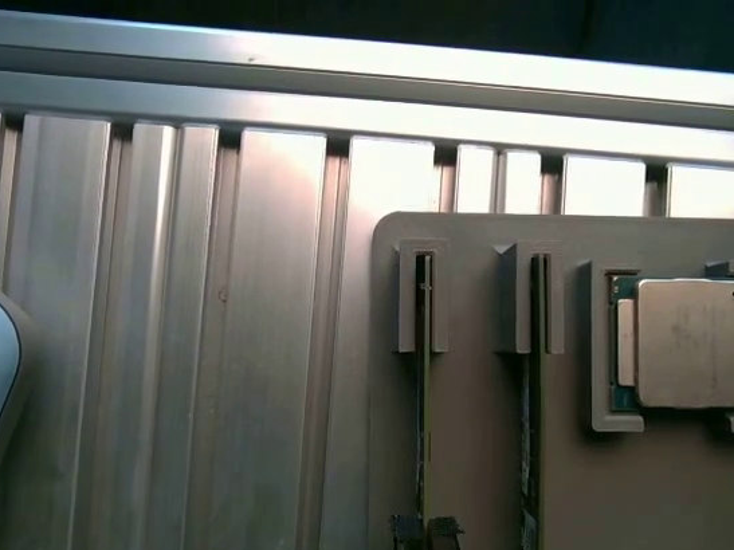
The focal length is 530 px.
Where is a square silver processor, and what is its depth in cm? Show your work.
Position in the image: (691, 321)
Edge pixels: (693, 279), (693, 408)
Size in pixels = 408 - 279 = 129 px
Actual size ≈ 4.2 cm
Distance from the camera = focal length * actual size / size in pixels = 530 * 4.2 / 129 = 17.3 cm
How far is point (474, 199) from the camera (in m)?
0.195
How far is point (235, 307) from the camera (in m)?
0.191
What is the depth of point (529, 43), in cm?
108.8
